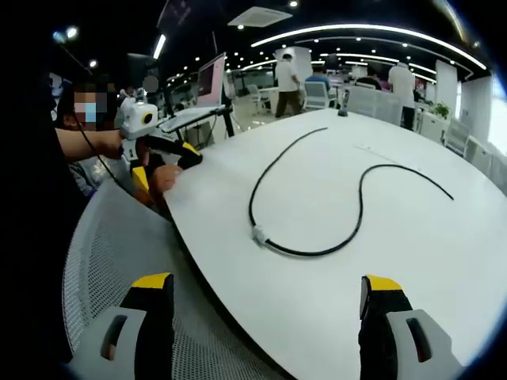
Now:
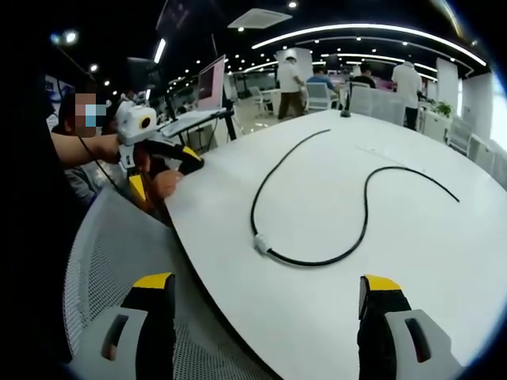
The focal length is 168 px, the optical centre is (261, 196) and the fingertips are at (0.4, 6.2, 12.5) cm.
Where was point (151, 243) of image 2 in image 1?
[150, 236]
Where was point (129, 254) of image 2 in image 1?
[129, 246]
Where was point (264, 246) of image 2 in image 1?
[263, 237]
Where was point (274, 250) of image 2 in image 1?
[272, 240]
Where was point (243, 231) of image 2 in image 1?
[241, 223]
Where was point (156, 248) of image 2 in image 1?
[155, 241]
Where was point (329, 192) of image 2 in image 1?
[325, 187]
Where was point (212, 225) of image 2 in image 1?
[211, 217]
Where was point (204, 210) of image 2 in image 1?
[203, 203]
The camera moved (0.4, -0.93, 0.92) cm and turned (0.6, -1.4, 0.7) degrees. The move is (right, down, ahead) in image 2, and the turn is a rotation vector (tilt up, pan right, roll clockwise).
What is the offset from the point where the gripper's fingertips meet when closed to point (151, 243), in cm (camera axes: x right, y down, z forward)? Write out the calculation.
Match in image 1: (150, 236)
Lens distortion: too large to triangulate
Depth ≈ 26.9 cm
Right of the camera ≈ -21.6 cm
Down from the camera ≈ 9.2 cm
Offset = (right, down, depth) - fingertips = (-21.6, 9.2, 26.9) - (0.4, 6.2, 12.5) = (-22.0, 3.0, 14.4) cm
Would the fingertips close on that exact spot? no
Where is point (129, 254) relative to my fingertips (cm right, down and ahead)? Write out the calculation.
Match in image 1: (129, 246)
Lens distortion: too large to triangulate
Depth ≈ 20.0 cm
Right of the camera ≈ -21.7 cm
Down from the camera ≈ 9.5 cm
Offset = (right, down, depth) - fingertips = (-21.7, 9.5, 20.0) - (0.4, 6.2, 12.5) = (-22.1, 3.3, 7.5) cm
Would the fingertips close on that exact spot? no
